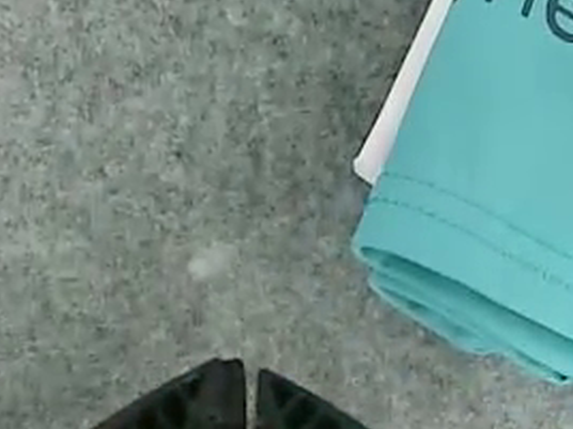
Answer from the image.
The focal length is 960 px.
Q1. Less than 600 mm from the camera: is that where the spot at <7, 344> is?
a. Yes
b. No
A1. a. Yes

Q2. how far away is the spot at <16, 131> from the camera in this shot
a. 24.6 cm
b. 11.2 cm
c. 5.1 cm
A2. a. 24.6 cm

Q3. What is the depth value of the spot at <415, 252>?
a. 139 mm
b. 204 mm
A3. b. 204 mm

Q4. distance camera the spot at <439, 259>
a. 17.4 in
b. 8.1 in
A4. b. 8.1 in

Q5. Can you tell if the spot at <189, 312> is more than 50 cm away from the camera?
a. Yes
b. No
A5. b. No

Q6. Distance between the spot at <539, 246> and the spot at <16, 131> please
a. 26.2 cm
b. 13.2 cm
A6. b. 13.2 cm

